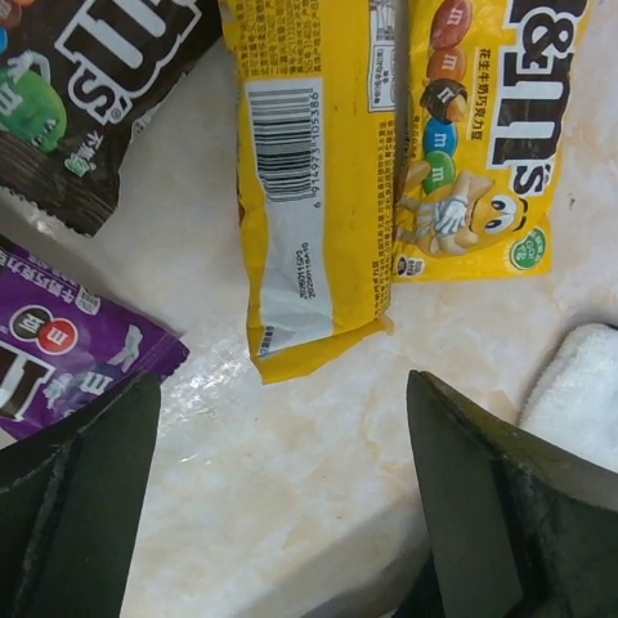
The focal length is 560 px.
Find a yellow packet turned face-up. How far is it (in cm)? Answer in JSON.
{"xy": [491, 45], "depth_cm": 16.2}
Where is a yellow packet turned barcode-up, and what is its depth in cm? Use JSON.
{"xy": [312, 45], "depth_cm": 14.0}
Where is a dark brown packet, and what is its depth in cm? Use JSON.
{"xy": [50, 161], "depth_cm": 15.0}
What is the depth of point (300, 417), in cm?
22.0
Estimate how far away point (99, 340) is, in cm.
17.4
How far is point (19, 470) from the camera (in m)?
0.08
